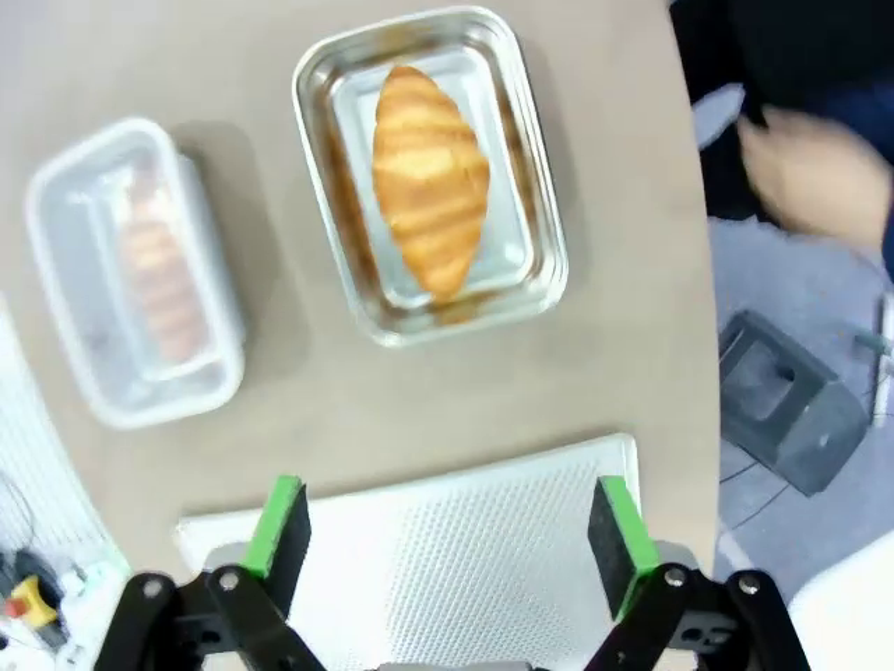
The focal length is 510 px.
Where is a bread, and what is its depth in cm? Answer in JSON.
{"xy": [432, 178], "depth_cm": 27.0}
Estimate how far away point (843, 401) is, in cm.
90.0
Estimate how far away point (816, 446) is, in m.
0.934
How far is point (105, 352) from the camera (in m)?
0.314
